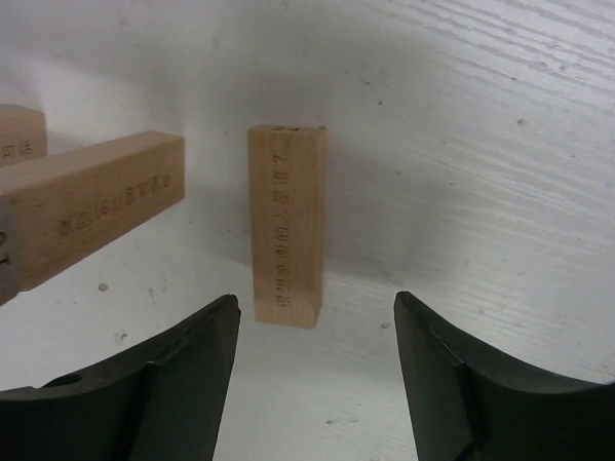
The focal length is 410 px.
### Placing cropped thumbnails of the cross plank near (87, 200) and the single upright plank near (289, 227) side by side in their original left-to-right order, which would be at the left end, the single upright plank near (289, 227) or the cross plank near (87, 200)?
the cross plank

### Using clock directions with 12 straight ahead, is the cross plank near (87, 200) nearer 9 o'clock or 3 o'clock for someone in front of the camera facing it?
3 o'clock

